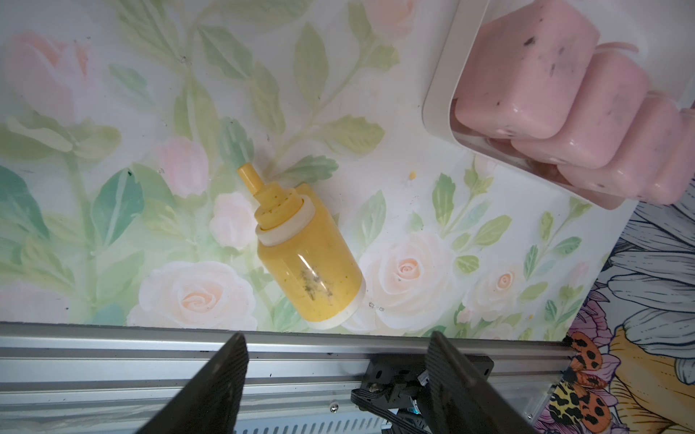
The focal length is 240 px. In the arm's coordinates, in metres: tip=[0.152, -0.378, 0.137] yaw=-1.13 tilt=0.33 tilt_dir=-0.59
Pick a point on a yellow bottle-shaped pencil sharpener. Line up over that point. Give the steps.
Yellow bottle-shaped pencil sharpener: pixel (305, 255)
Where the gripper would land: (319, 287)
Error right in the image ~ -0.006 m
Error up in the image ~ 0.018 m
Image right, in the arm's axes = (cos(yaw), sin(yaw)) = (cos(-1.13), sin(-1.13)) = (0.427, -0.904)
Image up, in the arm's axes = (-sin(yaw), cos(yaw)) = (0.904, 0.427)
Move = error right * image right + error up * image up = -0.006 * (0.427, -0.904) + 0.018 * (0.904, 0.427) = (0.014, 0.013) m
New position = tip + move = (0.152, -0.378) + (0.014, 0.013) = (0.166, -0.365) m
Distance to move = sqrt(0.014**2 + 0.013**2) = 0.019 m
Already lined up (within 0.02 m)? 0.019 < 0.02, so yes
